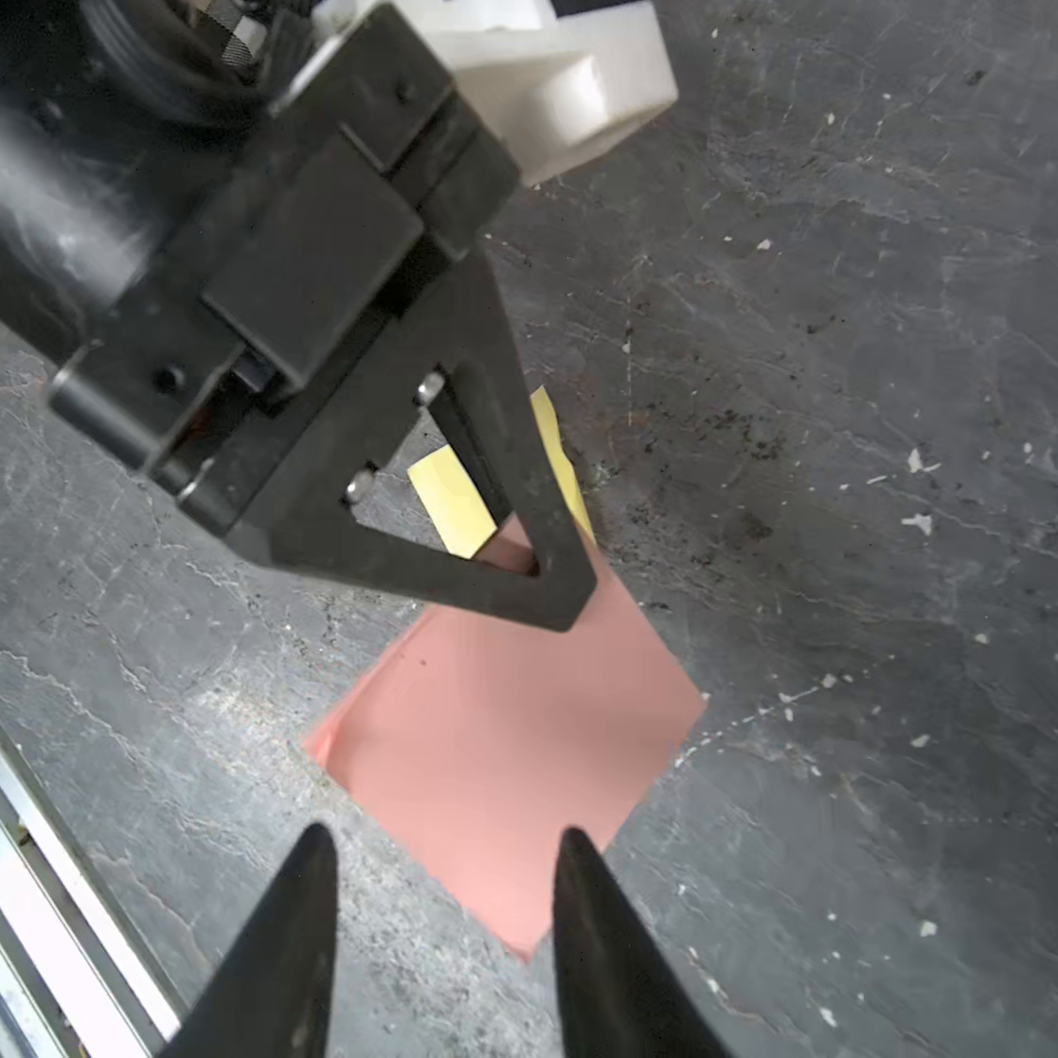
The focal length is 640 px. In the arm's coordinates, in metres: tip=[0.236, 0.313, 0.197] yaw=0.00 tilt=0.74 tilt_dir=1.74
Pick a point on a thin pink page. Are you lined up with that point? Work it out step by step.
Thin pink page: pixel (507, 732)
Going straight down, the gripper lands at: (490, 795)
Offset right in the picture ≈ 0.004 m
Offset up in the picture ≈ 0.013 m
Picture right, in the arm's axes = (cos(yaw), sin(yaw)) = (cos(0.00), sin(0.00)) = (1.000, 0.000)
Picture up, in the arm's axes = (-sin(yaw), cos(yaw)) = (0.000, 1.000)
Move = offset right · picture right + offset up · picture up = 0.004 · (1.000, 0.000) + 0.013 · (0.000, 1.000) = (0.004, 0.013) m
Target = tip + move = (0.236, 0.313) + (0.004, 0.013) = (0.240, 0.326) m
Distance to move = √(0.004² + 0.013²) = 0.014 m
Lined up (within 0.02 m)? 0.014 < 0.02, so yes
